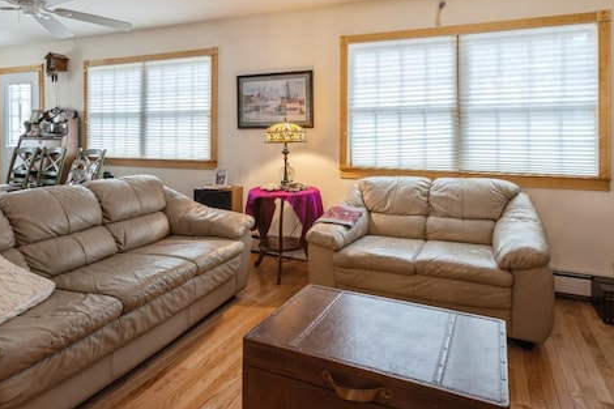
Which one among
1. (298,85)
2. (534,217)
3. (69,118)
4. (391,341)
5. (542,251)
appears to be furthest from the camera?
(69,118)

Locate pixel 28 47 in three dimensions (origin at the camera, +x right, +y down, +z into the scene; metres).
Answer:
(-3.80, -2.15, 5.53)

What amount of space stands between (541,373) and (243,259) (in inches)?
80.1

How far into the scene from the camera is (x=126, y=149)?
16.5ft

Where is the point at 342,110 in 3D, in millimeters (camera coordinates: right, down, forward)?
(346, -905, 3799)

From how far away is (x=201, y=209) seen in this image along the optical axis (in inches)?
130

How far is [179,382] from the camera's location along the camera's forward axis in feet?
6.96

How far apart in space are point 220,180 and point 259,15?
1.77 meters

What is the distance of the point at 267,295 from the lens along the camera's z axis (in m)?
3.23

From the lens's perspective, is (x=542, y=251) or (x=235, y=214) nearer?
(x=542, y=251)

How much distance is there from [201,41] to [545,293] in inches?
159

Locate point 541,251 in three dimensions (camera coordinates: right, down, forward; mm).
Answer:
(1345, 266, 2285)

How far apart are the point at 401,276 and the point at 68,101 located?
496 centimetres

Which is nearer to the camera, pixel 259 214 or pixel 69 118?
pixel 259 214

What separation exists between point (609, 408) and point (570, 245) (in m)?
1.58

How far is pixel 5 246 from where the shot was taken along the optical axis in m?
2.22

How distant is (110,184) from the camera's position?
300cm

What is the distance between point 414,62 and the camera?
351 cm

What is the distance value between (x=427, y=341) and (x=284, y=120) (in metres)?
2.95

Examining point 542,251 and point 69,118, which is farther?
point 69,118

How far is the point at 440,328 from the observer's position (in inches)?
64.8

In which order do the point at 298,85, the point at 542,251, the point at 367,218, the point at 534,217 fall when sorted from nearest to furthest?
1. the point at 542,251
2. the point at 534,217
3. the point at 367,218
4. the point at 298,85

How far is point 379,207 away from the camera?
3.35 m
